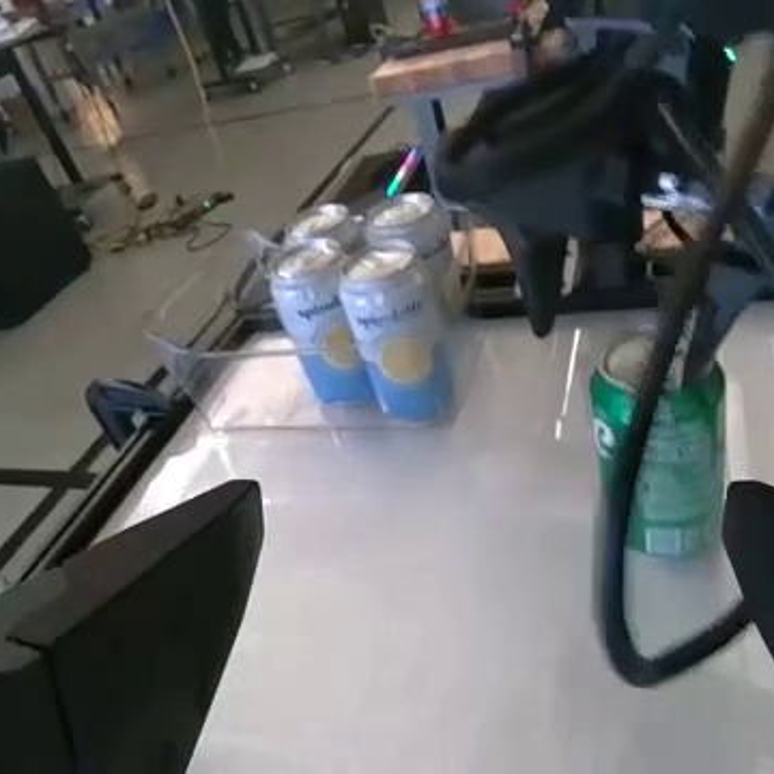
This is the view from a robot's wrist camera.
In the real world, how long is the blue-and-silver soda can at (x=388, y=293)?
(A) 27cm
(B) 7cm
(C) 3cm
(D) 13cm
(D)
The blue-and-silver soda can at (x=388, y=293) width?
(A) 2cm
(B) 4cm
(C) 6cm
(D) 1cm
(C)
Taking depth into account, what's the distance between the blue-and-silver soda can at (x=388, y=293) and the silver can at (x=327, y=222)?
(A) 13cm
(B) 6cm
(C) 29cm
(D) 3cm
(A)
